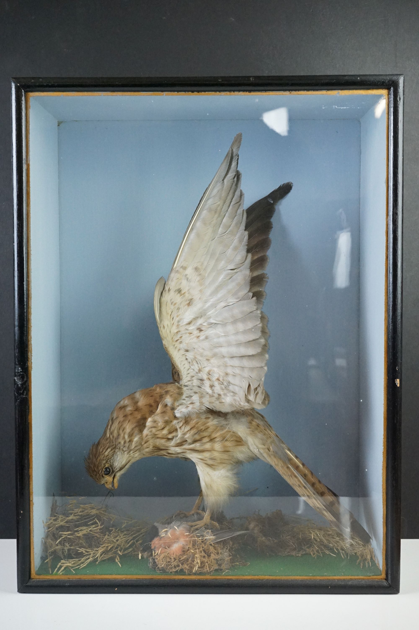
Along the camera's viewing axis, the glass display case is 26 inches out.
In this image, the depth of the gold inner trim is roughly 26 inches.
